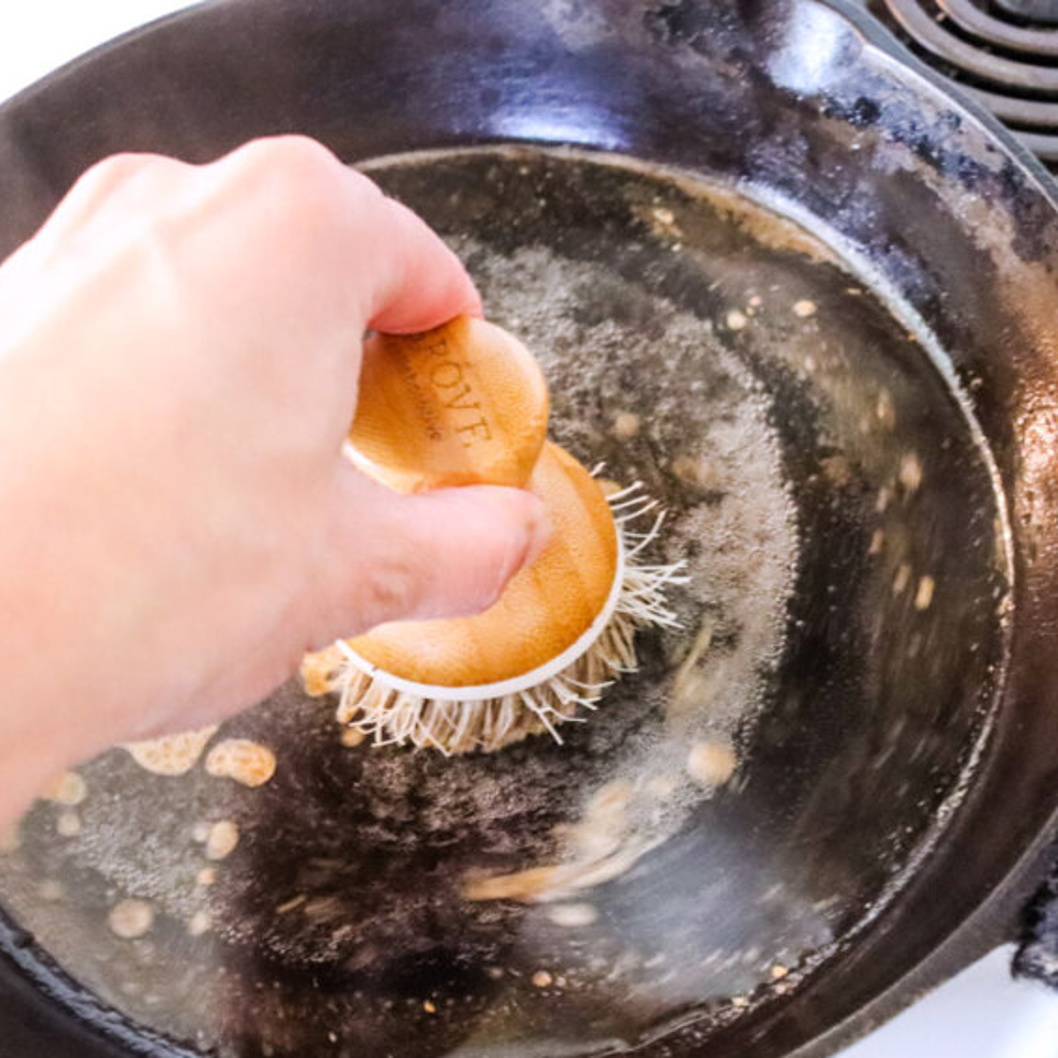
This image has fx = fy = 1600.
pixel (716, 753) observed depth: 25.7cm
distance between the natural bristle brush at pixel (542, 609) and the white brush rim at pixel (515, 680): 1.3cm
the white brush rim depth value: 26.6cm
